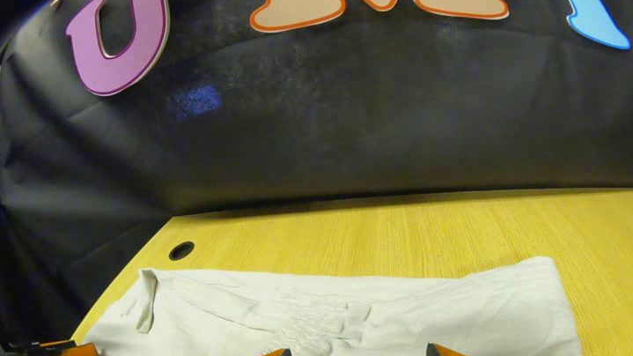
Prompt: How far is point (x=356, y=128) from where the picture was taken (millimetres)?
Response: 420mm

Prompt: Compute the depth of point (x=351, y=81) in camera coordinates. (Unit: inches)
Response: 15.0in

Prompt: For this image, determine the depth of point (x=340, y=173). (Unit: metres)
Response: 0.469m

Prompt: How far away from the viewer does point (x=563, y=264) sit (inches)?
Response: 9.6in

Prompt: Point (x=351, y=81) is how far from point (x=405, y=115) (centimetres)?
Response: 9.7cm

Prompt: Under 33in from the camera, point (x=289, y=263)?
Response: yes

